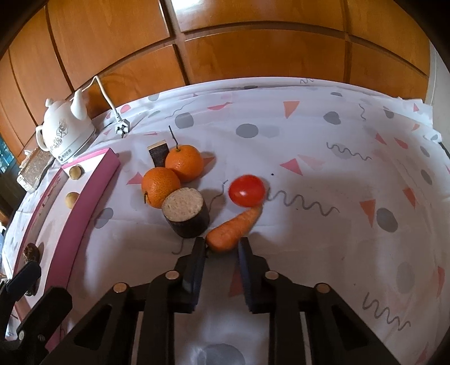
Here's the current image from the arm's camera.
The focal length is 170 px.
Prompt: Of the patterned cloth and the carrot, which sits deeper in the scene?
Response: Probably the patterned cloth.

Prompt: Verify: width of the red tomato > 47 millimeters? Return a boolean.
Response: false

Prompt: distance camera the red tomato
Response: About 136 millimeters.

